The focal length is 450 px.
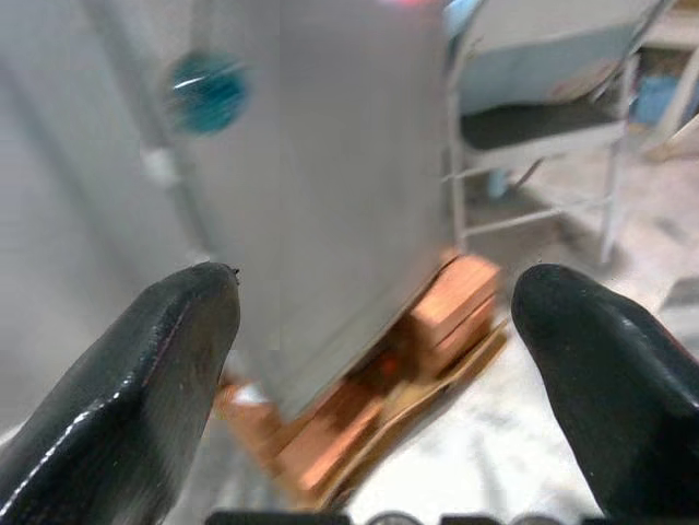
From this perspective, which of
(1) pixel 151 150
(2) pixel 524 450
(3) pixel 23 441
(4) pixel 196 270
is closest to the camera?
(3) pixel 23 441

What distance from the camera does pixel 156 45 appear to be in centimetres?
35.0

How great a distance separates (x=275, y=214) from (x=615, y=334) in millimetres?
453

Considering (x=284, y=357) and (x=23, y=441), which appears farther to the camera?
(x=284, y=357)

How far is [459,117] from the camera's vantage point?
956 mm

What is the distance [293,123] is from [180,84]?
0.426 ft

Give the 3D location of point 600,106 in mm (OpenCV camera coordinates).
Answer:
(533, -339, 952)

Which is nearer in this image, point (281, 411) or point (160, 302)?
point (160, 302)

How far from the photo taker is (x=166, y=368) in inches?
2.59

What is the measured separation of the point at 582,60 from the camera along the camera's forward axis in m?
0.881

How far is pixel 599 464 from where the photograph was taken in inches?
2.98

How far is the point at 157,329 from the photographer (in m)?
0.067

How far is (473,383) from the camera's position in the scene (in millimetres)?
918

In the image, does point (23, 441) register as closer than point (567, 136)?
Yes

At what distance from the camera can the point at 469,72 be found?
0.843m

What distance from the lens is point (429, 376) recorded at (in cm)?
91.3

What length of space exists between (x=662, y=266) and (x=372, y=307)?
2.679ft

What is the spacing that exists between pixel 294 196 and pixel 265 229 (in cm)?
5.1

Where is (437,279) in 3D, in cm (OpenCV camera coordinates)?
(17.0, 3.1, 89.3)

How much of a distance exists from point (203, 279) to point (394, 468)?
0.827m

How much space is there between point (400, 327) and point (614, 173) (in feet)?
1.998

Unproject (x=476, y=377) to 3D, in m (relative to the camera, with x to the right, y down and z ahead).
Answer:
(0.258, 0.237, 0.925)

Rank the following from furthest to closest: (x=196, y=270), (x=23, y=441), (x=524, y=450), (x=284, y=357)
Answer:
(x=524, y=450)
(x=284, y=357)
(x=196, y=270)
(x=23, y=441)
